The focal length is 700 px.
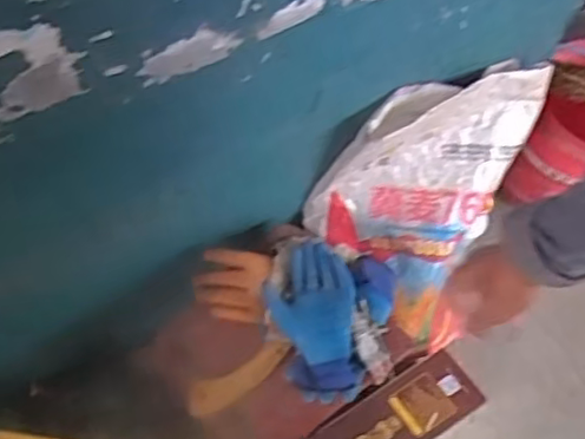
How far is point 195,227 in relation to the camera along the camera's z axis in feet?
3.298

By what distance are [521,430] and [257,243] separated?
2.114 ft

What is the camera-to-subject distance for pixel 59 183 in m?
0.786

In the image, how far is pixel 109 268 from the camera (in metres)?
0.985

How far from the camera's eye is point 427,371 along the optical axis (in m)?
1.214

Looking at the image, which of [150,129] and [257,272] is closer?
[150,129]

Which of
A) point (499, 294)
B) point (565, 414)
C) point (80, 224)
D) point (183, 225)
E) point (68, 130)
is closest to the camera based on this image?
point (499, 294)

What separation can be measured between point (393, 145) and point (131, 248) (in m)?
0.436

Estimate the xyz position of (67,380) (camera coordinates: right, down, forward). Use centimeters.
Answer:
(-39.6, 28.4, 118.6)

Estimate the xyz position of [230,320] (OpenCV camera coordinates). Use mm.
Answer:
(-92, 148, 1023)

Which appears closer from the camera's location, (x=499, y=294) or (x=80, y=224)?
(x=499, y=294)

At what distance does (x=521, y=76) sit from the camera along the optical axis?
3.556 feet

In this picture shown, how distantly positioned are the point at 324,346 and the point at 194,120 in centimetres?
35.8

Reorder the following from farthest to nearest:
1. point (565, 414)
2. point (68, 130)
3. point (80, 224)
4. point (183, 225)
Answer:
1. point (565, 414)
2. point (183, 225)
3. point (80, 224)
4. point (68, 130)

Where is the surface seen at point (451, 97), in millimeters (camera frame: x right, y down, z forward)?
(214, -168, 1038)

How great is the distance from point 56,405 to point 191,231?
418 millimetres

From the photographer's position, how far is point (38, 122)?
68.7 cm

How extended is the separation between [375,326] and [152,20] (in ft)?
1.779

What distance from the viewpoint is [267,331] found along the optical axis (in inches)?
40.02

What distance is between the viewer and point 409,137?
44.19 inches

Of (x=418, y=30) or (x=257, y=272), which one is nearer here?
(x=418, y=30)

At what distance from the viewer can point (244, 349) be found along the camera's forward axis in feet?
3.363

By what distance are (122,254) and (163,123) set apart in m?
0.258
